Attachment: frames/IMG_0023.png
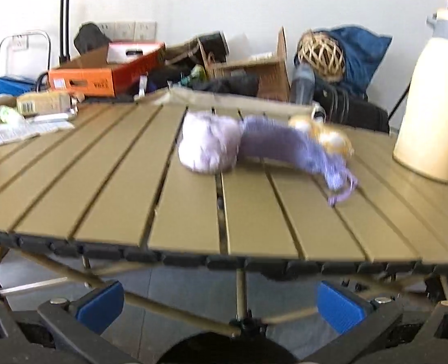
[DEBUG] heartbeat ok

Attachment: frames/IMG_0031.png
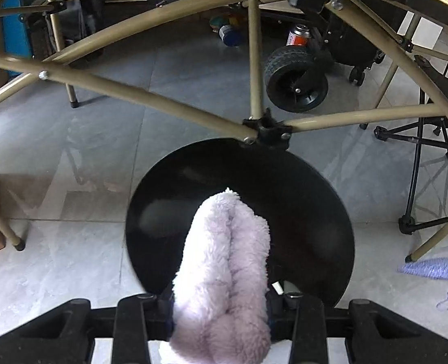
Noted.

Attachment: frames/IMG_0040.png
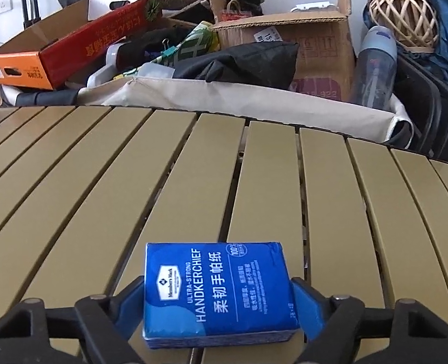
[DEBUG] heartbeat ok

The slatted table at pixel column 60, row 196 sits 0.24m from the camera.
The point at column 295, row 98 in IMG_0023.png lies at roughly 0.85m from the camera.
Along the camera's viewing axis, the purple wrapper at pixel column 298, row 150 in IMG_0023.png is 0.35m out.
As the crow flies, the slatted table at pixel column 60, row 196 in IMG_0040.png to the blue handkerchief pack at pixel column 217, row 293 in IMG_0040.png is 0.18m.
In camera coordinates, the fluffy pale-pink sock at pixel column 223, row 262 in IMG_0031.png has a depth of 0.12m.
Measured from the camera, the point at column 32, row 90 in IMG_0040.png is 0.46m away.
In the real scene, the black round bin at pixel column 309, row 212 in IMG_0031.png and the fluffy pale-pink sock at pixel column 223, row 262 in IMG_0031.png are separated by 0.25m, point to point.
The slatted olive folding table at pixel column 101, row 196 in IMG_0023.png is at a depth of 0.28m.
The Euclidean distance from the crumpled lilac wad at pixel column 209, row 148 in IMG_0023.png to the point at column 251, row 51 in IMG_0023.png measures 0.89m.
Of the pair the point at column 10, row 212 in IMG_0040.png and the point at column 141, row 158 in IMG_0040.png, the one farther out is the point at column 141, row 158 in IMG_0040.png.
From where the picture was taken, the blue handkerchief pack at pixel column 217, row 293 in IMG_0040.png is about 0.14m away.
